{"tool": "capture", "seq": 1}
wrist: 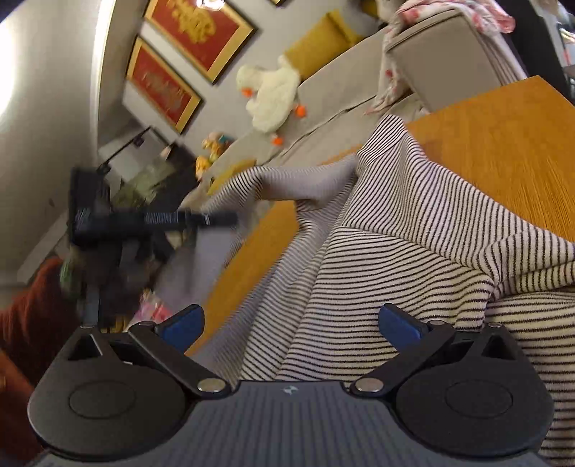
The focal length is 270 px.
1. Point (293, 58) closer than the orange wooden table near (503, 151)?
Nope.
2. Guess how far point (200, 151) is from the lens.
2.56m.
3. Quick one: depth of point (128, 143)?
2.47m.
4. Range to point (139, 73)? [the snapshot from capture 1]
2.02m.
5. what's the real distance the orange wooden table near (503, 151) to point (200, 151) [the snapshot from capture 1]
2.78m.
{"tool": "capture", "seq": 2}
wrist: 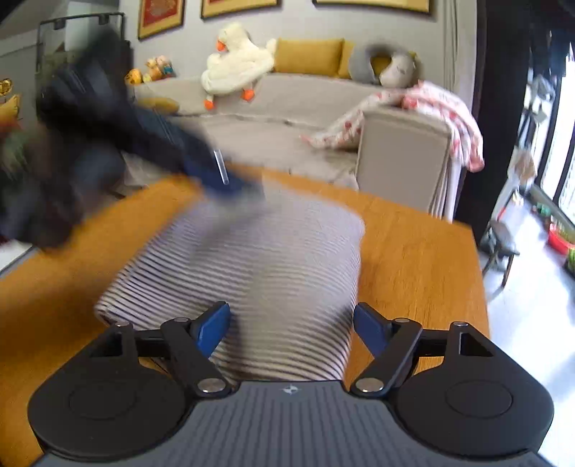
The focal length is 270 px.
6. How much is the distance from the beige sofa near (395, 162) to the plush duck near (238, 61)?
1.28m.
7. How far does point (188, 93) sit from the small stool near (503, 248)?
2.10m.
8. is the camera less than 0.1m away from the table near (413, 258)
Nope.
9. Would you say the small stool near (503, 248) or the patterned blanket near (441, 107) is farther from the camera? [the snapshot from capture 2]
The small stool.
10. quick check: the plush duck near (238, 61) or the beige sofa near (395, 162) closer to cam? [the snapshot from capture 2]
The beige sofa.
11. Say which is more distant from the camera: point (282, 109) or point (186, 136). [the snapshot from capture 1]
Point (186, 136).
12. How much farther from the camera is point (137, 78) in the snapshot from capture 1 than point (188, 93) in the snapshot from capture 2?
0.55m.
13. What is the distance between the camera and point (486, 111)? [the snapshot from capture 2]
0.78m.
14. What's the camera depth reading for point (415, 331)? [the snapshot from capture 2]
0.08m.
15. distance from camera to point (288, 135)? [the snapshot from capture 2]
1.05m.
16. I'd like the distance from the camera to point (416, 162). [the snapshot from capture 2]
0.62m.
